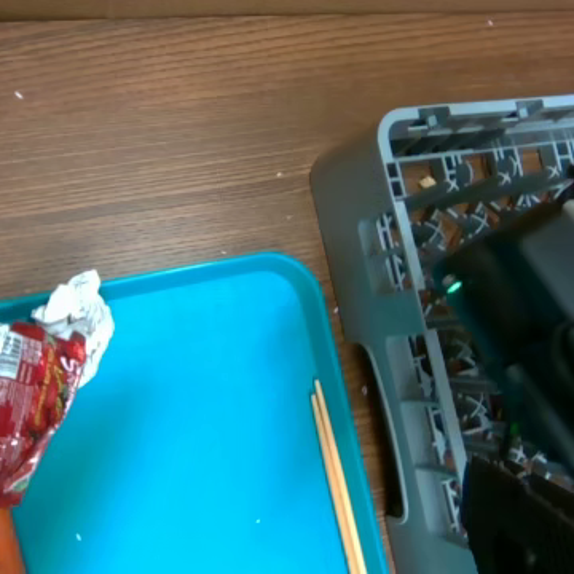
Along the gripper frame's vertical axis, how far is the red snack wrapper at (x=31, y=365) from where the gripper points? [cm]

13.4 centimeters down.

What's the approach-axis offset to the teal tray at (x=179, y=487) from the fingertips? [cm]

Approximately 22.5 centimeters.

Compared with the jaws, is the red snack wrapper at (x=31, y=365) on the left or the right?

Left.

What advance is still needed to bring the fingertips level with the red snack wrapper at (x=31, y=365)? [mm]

Approximately 227 millimeters.

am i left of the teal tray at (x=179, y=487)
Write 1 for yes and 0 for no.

0

